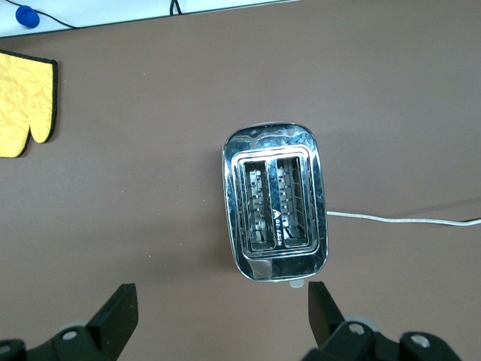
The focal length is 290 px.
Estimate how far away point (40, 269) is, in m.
0.642
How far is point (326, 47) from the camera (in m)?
0.620
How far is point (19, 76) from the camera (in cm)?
62.0
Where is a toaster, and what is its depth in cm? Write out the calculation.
Location: (276, 198)
Edges: (266, 123), (288, 280)
Span in the image = sqrt((288 - 266)**2 + (280 - 123)**2) = 159 px
Actual span ~ 24.5 cm
Distance from the camera = focal length * actual span / span in the image = 290 * 24.5 / 159 = 44.7 cm
